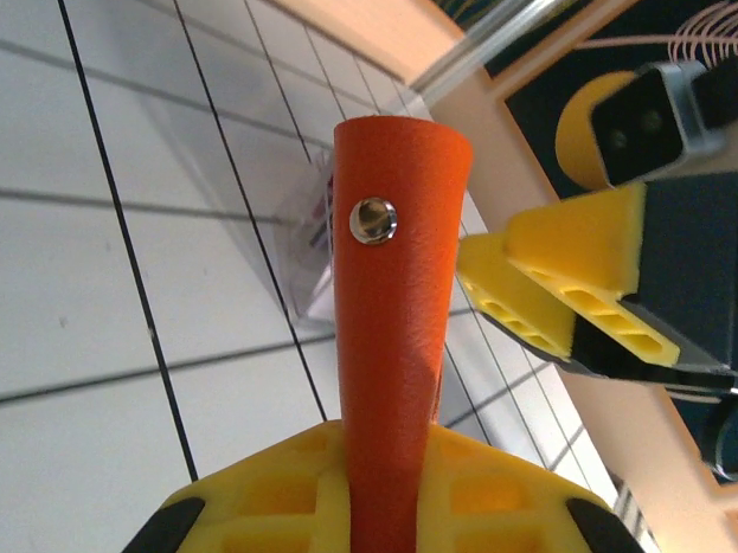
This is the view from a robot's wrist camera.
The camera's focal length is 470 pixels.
Question: From where the camera sits, does the surface at (51, 133) lie nearer than the surface at (184, 494)? Yes or no?
Answer: No

Question: Is the surface at (699, 520) or the surface at (609, 226) the nearer one?
Answer: The surface at (609, 226)

Question: Between the surface at (51, 133) and the surface at (425, 394), what's the distance?
Answer: ~281 mm

Question: distance the surface at (184, 494) and the surface at (699, 520)
Answer: ~812 mm

